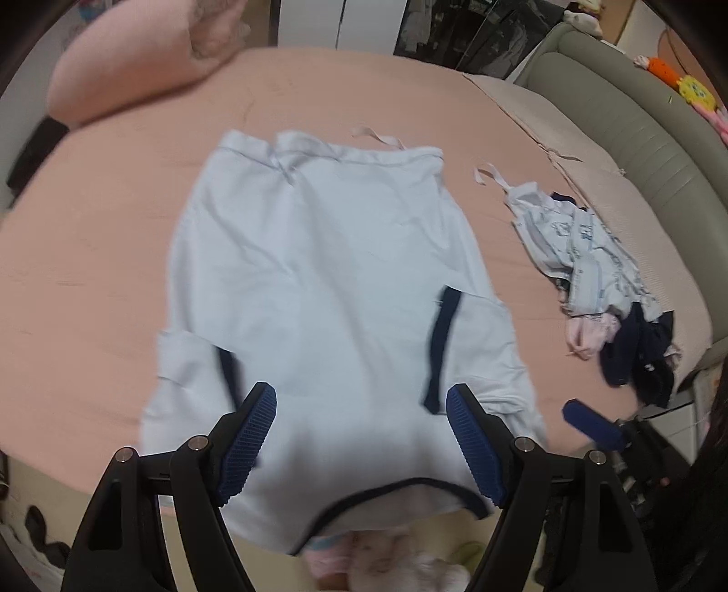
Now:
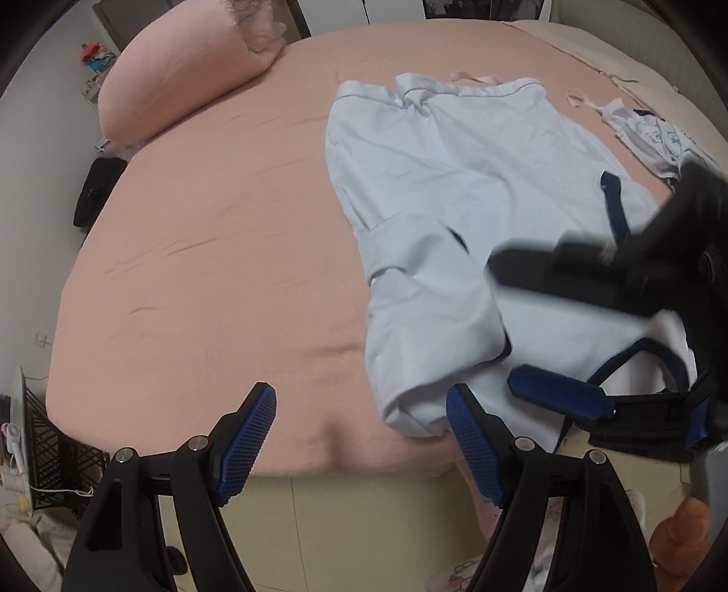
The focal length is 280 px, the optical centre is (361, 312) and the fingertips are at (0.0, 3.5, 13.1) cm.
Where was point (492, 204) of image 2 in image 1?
[285, 317]
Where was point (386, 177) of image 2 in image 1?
[208, 265]
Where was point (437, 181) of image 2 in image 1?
[248, 280]
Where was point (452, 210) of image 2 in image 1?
[247, 318]
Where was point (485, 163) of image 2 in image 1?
[302, 266]
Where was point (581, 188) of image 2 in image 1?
[409, 299]
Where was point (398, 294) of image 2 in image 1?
[163, 409]
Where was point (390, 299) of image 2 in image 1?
[157, 412]
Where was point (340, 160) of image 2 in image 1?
[184, 231]
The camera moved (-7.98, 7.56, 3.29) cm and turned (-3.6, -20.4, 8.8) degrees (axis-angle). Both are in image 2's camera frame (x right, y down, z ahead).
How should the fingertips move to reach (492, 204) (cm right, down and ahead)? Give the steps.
Match in image 1: (285, 317)
Lens distortion: too large to triangulate
Estimated depth ≈ 18.2 cm
Right of the camera ≈ 9.7 cm
Down from the camera ≈ -8.1 cm
From the fingertips = (right, down, depth) − fingertips = (9.7, -8.1, 18.2) − (0.0, 3.5, 13.1) = (9.7, -11.6, 5.1) cm
Would the fingertips close on that exact spot? no
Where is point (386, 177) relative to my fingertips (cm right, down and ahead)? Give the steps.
Match in image 1: (208, 265)
Lens distortion: too large to triangulate
Estimated depth ≈ 22.2 cm
Right of the camera ≈ 2.2 cm
Down from the camera ≈ -11.7 cm
From the fingertips = (right, down, depth) − fingertips = (2.2, -11.7, 22.2) − (0.0, 3.5, 13.1) = (2.2, -15.2, 9.1) cm
Would the fingertips close on that exact spot? no
